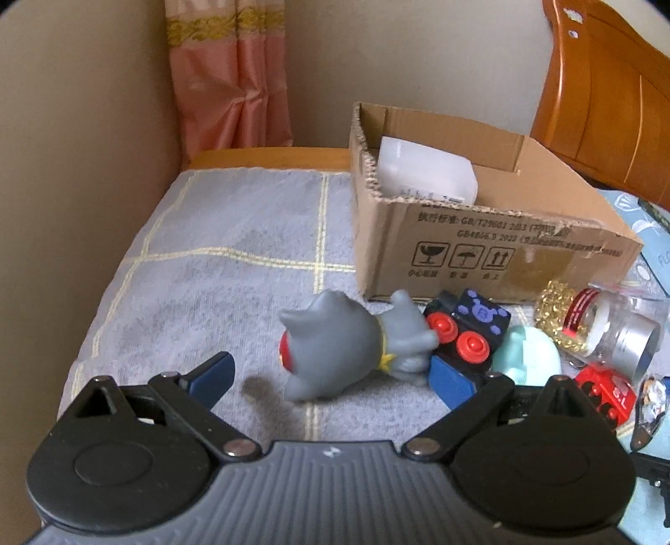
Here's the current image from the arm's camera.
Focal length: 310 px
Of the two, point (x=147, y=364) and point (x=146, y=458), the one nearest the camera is point (x=146, y=458).
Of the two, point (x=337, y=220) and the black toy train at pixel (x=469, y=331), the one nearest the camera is the black toy train at pixel (x=469, y=331).
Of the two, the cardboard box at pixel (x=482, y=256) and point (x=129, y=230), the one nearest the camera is the cardboard box at pixel (x=482, y=256).
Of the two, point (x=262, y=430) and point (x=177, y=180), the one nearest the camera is point (x=262, y=430).
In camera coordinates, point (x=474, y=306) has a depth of 17.2 cm.
